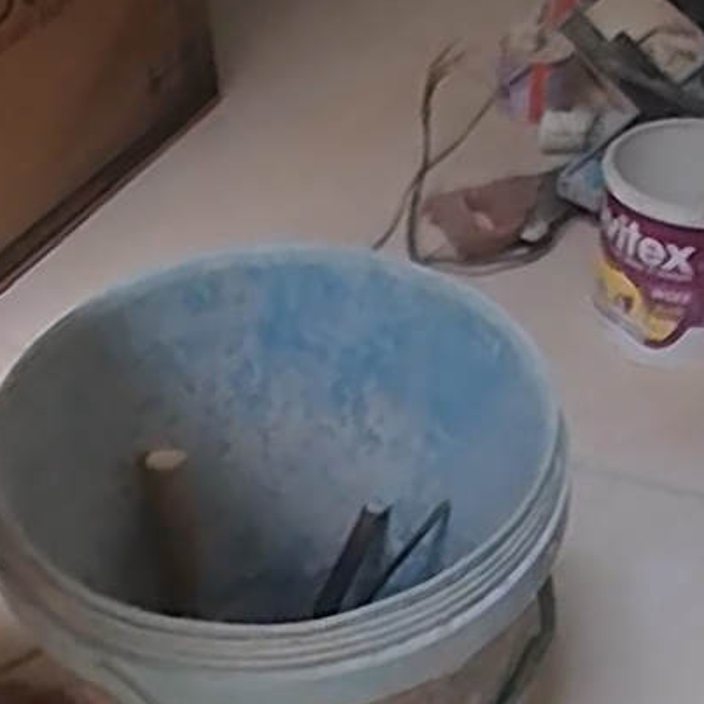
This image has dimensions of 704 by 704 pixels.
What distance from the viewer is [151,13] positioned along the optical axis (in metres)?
1.519

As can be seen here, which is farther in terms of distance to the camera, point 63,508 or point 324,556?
point 324,556

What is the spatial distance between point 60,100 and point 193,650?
114.5cm

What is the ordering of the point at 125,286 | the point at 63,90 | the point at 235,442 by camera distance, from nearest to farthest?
the point at 125,286
the point at 235,442
the point at 63,90

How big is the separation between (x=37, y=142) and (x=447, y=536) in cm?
94.3

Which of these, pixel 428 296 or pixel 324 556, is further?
pixel 324 556

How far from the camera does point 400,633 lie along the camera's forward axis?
0.559 m

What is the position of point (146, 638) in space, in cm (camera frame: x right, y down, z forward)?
(-9.4, 13.1, 55.6)

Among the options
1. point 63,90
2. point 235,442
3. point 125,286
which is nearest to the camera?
point 125,286

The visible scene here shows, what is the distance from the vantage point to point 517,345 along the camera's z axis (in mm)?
713

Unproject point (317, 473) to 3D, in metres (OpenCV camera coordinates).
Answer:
(-0.024, 0.088, 0.879)

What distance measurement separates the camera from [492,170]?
1.588 meters

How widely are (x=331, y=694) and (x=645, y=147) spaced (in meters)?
0.829

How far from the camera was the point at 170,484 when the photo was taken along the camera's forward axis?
0.842 m

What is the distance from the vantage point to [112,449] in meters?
0.796

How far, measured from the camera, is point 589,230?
142.3 centimetres

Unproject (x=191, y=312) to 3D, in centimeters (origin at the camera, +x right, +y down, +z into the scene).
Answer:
(-10.2, -2.5, 78.6)

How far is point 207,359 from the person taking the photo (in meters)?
0.811

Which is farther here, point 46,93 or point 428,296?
point 46,93

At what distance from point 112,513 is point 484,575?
33.3cm

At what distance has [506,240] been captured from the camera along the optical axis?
4.618ft

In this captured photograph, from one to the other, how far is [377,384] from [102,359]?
0.181 m

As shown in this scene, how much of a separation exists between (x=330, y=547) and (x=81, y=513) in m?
0.194
